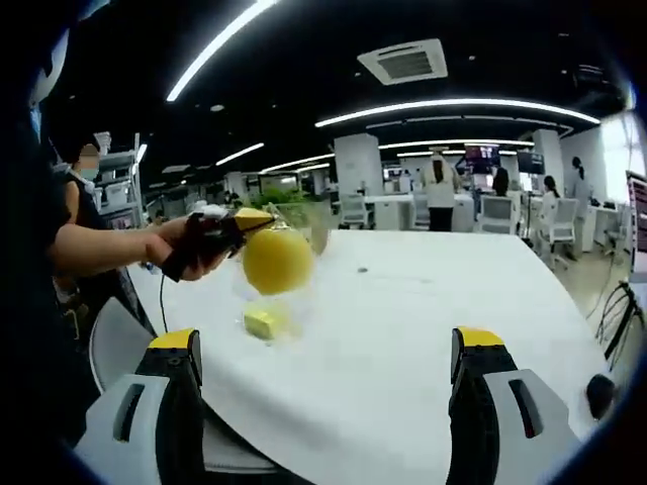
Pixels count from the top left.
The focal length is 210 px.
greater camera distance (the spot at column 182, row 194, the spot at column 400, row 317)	The spot at column 182, row 194.
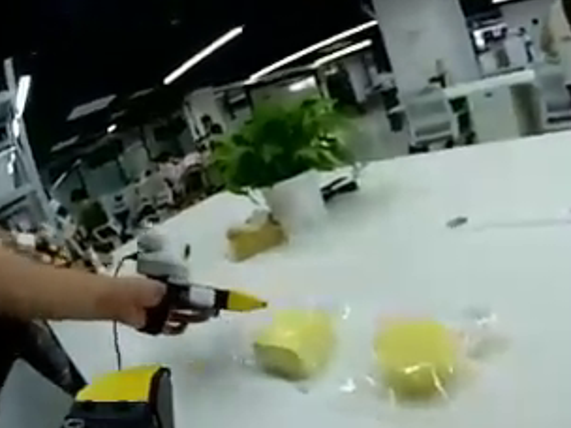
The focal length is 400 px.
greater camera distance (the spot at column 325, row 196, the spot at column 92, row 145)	The spot at column 92, row 145.
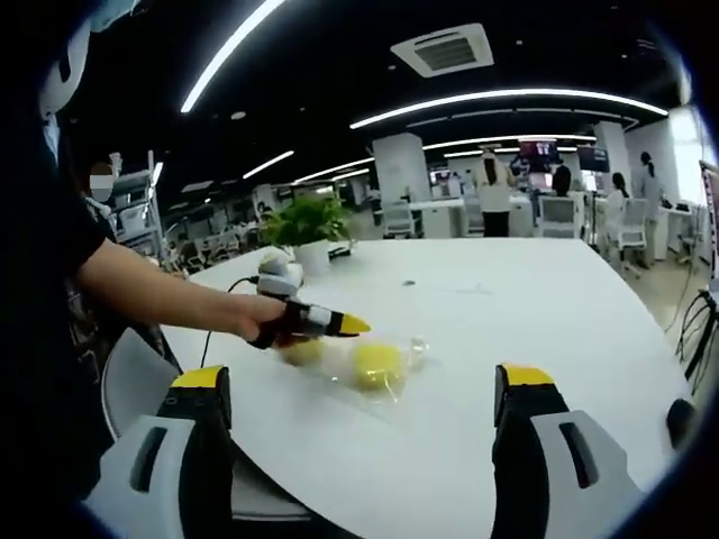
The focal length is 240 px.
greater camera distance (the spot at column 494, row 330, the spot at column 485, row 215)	The spot at column 485, row 215.
